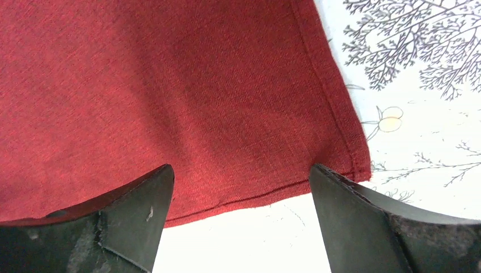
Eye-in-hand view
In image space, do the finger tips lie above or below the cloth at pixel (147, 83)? Below
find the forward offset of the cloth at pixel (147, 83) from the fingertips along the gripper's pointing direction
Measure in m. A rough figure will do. Approximately 0.03 meters
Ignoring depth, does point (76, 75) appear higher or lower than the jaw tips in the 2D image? Higher
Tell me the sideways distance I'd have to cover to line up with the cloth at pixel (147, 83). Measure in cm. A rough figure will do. 5 centimeters to the left
